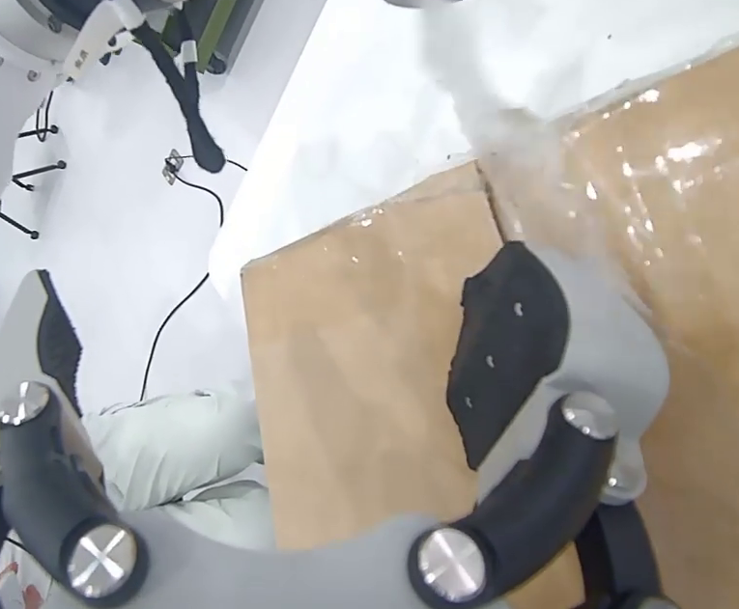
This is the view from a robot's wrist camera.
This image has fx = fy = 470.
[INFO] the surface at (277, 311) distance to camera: 187 mm.
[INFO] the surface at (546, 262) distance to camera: 96 mm.
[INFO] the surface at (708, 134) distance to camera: 101 mm.
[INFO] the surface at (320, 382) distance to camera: 173 mm.
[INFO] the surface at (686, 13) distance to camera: 240 mm.
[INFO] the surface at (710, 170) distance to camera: 101 mm.
